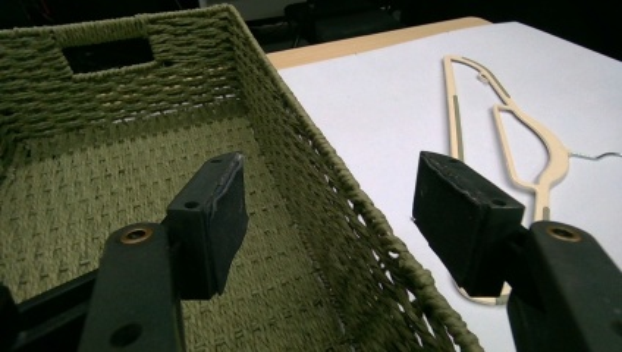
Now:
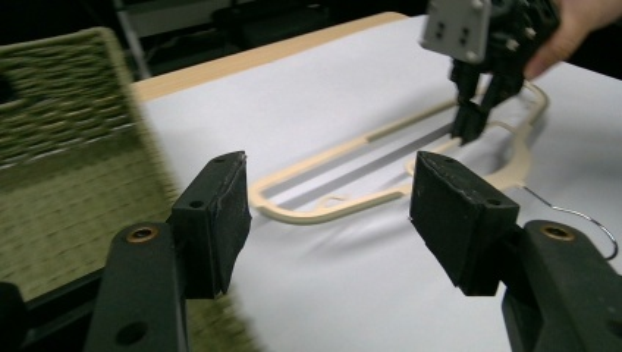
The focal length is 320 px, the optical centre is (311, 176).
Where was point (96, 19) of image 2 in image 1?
[179, 6]
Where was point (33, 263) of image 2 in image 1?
[154, 200]
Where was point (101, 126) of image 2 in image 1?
[208, 94]
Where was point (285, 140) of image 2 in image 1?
[371, 125]
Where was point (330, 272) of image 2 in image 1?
[417, 248]
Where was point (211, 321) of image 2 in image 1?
[309, 272]
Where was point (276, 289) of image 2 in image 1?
hidden
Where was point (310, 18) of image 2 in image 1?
[381, 19]
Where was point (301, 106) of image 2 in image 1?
[386, 96]
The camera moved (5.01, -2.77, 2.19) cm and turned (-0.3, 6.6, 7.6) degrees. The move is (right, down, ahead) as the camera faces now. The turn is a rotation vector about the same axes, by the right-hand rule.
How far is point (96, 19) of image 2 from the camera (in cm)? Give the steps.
Same point in image 1: (179, 6)
Lens distortion: small
With the camera's turn undone = (179, 6) rotated by (0.3, -6.6, -7.6) degrees = (110, 16)
Parallax in x = 110 - 96 = 14 px
Pixels from centre = 110 - 311 = -201 px
Depth = (focal length * move right - pixels from centre * move ahead) / parallax = (320 * 5.01 - (-201) * 2.19) / 14 = (1603.2 - (-440.19)) / 14 = 2043.39 / 14 = 146.0 cm
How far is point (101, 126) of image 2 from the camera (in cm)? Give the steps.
Same point in image 1: (208, 94)
Lens distortion: small
With the camera's turn undone = (208, 94) rotated by (0.3, -6.6, -7.6) degrees = (155, 106)
Parallax in x = 155 - 101 = 54 px
Pixels from centre = 155 - 311 = -156 px
Depth = (focal length * move right - pixels from centre * move ahead) / parallax = (320 * 5.01 - (-156) * 2.19) / 54 = (1603.2 - (-341.64)) / 54 = 1944.84 / 54 = 36.0 cm
